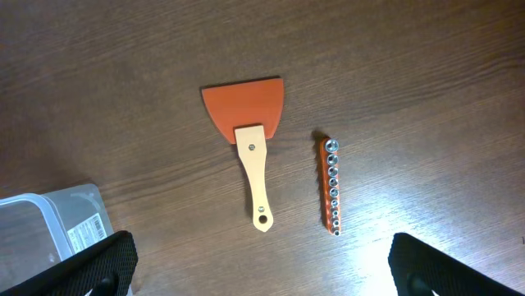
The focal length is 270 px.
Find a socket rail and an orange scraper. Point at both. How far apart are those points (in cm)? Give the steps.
Socket rail: pixel (330, 185), depth ~ 32.6 cm
Orange scraper: pixel (250, 140), depth ~ 31.6 cm
Gap in the image plane ~ 11.1 cm
Depth gap = 32.6 - 31.6 = 1.0 cm
Straight-line distance = sqrt(gap in the image plane**2 + depth gap**2) = sqrt(11.1**2 + 1.0**2) = 11.1 cm
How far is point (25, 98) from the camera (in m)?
0.32
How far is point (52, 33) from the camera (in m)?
0.32
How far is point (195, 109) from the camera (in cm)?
32.8
